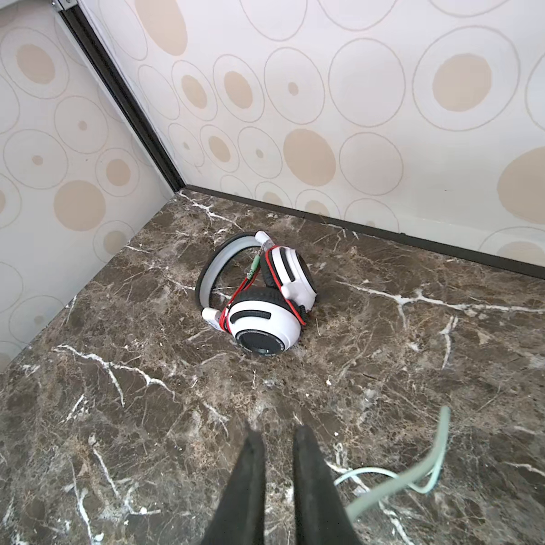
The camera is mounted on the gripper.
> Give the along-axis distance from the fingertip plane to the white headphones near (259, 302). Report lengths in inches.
10.1 inches.
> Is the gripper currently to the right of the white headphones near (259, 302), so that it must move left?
Yes.
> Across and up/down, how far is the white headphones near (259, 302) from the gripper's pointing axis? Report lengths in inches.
0.8 inches to the left; 4.6 inches down.
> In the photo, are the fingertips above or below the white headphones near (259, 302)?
Below.
